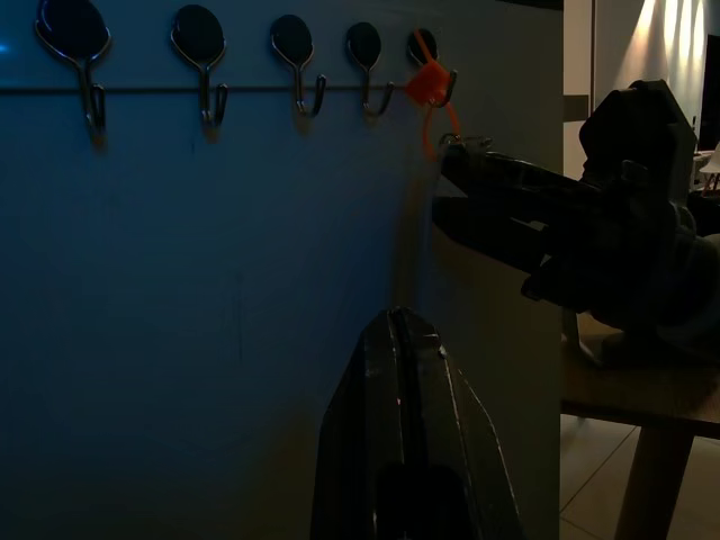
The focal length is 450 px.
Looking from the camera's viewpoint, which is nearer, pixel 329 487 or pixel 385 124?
pixel 329 487

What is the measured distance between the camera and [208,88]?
0.17m

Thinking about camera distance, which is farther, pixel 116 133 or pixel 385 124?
pixel 385 124

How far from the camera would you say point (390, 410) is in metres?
0.07

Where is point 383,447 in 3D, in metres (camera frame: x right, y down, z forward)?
(0.004, 0.027, 0.069)

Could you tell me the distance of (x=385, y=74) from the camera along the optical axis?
22.6 centimetres

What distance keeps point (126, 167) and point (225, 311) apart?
68 mm

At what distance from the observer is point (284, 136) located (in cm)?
19.5

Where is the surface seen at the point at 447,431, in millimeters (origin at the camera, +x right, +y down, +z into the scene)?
(14, 25, 71)

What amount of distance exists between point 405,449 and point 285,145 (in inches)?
6.19

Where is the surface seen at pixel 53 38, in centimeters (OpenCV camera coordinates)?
(-9.3, -7.0, 13.4)

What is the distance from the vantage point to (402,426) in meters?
0.07

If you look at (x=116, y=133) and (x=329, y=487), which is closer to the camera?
(x=329, y=487)

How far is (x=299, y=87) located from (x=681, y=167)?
0.580ft

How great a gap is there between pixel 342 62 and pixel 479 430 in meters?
0.19

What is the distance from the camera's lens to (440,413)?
73 mm

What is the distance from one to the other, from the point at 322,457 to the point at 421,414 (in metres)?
0.02

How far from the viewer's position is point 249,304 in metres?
0.20

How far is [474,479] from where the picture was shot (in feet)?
0.21

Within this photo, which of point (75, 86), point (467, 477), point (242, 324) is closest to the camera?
point (467, 477)

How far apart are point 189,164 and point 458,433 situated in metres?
0.14

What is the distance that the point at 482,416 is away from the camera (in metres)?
0.08

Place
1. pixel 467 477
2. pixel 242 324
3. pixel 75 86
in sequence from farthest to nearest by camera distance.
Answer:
1. pixel 242 324
2. pixel 75 86
3. pixel 467 477
